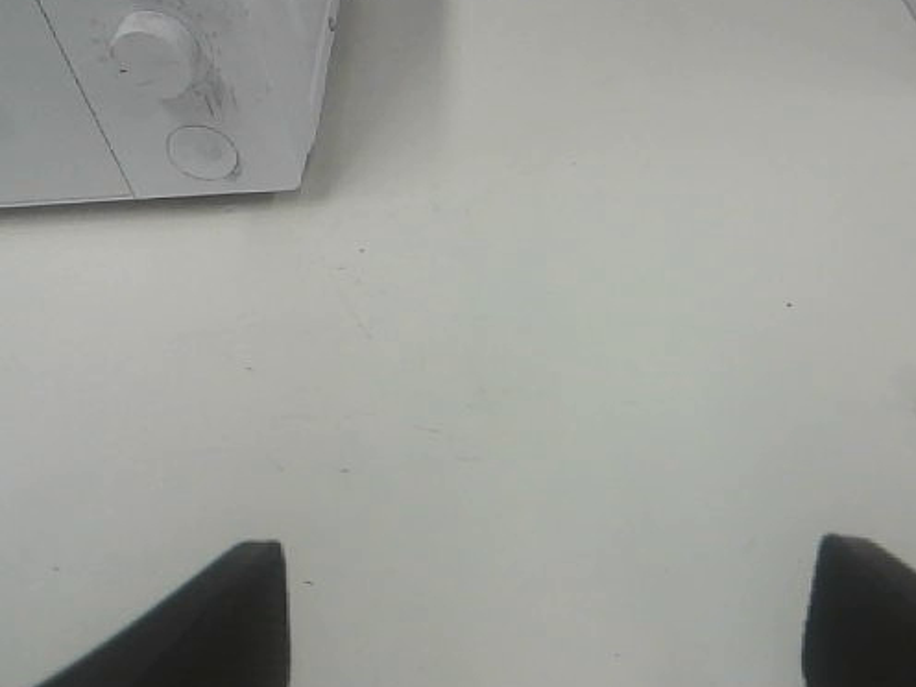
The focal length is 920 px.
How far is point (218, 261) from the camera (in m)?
0.51
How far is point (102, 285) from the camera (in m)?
0.50
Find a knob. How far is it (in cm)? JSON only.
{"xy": [154, 48], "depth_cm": 42.6}
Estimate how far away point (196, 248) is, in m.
0.52
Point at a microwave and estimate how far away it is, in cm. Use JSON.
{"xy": [122, 78], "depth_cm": 43.7}
